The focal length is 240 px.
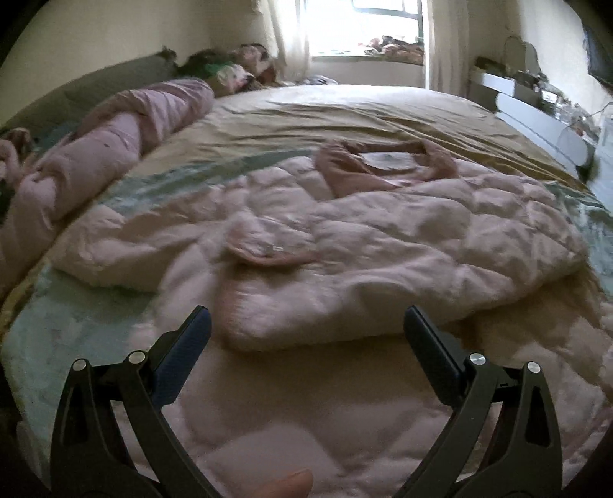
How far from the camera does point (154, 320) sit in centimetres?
16.5

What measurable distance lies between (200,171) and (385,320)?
438mm

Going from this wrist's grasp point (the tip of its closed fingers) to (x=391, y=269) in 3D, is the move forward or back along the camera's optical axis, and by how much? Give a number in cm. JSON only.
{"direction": "forward", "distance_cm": 2.5}

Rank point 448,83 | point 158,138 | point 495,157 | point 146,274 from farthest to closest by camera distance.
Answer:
1. point 448,83
2. point 158,138
3. point 495,157
4. point 146,274

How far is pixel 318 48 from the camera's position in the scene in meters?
2.035

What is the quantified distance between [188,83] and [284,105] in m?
0.476

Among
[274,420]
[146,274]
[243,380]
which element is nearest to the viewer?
[274,420]

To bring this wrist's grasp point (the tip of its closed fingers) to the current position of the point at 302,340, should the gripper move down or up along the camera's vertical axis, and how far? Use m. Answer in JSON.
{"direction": "down", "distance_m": 0.027}

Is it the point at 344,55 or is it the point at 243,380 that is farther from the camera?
the point at 344,55

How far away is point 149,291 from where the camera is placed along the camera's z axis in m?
0.226

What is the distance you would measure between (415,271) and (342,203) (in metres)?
0.104

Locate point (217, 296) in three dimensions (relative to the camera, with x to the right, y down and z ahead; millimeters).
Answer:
(-75, 45, 186)

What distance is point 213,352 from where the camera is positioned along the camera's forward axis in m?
0.147

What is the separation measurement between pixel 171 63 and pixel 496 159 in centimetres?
215.4

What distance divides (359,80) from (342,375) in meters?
2.658

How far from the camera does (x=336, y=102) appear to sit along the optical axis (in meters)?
0.791

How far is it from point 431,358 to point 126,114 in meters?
0.959

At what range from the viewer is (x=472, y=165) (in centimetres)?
31.2

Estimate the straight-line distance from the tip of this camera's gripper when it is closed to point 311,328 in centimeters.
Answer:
2.1

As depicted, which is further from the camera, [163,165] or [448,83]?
[448,83]

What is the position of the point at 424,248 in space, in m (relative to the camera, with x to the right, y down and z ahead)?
(0.090, 0.003, 0.164)

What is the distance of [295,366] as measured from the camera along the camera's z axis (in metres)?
0.141

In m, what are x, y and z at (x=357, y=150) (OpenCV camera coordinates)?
(0.090, -0.166, 0.387)

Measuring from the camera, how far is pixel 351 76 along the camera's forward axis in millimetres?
1989

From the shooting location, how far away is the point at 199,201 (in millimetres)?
299

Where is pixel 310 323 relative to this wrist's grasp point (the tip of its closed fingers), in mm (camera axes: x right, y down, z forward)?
(3, 15, 10)

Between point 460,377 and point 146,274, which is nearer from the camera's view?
point 460,377
